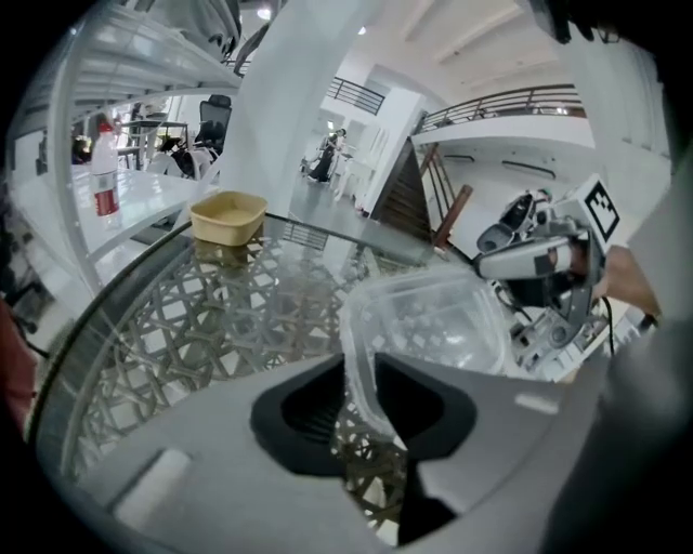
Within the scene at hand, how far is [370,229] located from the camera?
1966 millimetres

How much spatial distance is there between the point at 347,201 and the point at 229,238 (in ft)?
9.562

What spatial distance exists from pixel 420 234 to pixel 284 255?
2.974m

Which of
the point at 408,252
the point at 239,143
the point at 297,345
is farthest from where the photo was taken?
the point at 408,252

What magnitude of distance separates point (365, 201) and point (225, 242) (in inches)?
96.88

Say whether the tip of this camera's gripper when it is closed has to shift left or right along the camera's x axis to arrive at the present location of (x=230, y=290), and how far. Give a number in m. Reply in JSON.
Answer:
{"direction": "left", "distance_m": 0.164}

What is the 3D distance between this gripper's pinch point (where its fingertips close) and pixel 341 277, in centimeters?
19.5

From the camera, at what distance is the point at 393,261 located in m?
0.443

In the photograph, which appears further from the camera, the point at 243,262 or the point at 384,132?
the point at 384,132

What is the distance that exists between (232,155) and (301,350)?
0.556 metres

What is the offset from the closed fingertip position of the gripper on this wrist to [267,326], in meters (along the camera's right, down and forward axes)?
(-0.104, 0.003, 0.060)

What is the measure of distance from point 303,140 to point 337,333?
0.615 m

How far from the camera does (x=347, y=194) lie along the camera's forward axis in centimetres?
330.1

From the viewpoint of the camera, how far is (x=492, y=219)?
278.9cm

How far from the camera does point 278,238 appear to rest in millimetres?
307

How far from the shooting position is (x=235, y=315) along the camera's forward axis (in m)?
0.161

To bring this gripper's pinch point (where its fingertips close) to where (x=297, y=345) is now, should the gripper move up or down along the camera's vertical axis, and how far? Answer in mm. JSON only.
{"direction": "down", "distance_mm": 23}

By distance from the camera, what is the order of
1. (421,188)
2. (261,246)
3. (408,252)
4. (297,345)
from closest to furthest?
(297,345) < (261,246) < (408,252) < (421,188)

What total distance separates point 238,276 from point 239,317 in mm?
67

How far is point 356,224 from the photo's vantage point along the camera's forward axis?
1.913m

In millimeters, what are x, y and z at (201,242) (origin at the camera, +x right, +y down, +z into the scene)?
(-243, -54, 206)

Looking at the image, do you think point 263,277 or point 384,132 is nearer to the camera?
point 263,277

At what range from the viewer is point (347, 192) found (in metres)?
3.284

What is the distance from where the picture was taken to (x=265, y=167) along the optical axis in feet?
1.284

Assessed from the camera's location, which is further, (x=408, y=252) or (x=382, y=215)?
(x=382, y=215)

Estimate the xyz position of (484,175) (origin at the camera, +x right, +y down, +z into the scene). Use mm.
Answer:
(3153, -2421, 2930)

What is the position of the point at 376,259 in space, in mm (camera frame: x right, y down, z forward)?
(59, -44, 411)
